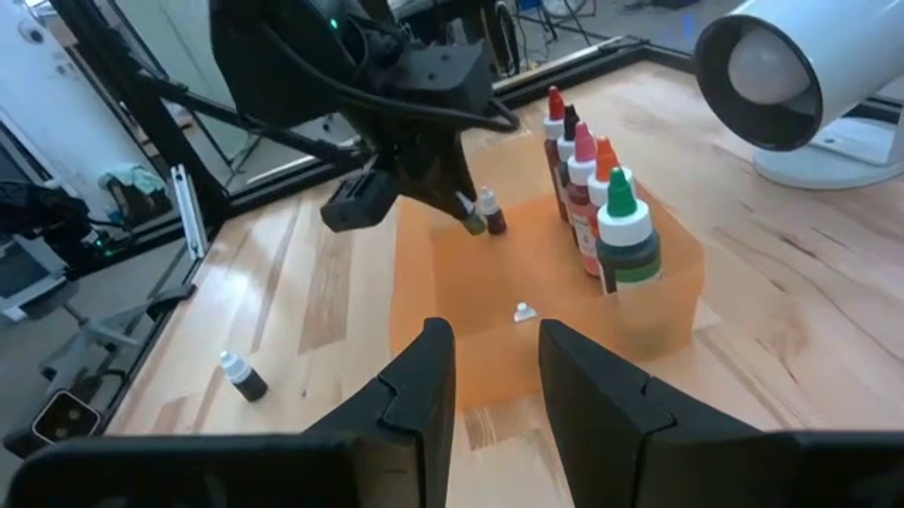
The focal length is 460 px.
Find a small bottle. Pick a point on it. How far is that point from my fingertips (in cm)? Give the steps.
Where the fingertips would meet: at (498, 335), depth ≈ 10.9 cm
Small bottle: at (243, 376), depth ≈ 35.5 cm
Ahead = object depth − fingertip depth = 35.5 − 10.9 = 24.6 cm
Right of the fingertips ≈ -17.4 cm
Down from the fingertips ≈ 7.4 cm
Total distance = √(ahead² + right² + down²) = √(24.6² + (-17.4)² + 7.4²) = 31.0 cm
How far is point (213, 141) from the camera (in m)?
3.796
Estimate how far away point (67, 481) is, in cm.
3.6
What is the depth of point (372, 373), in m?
0.349
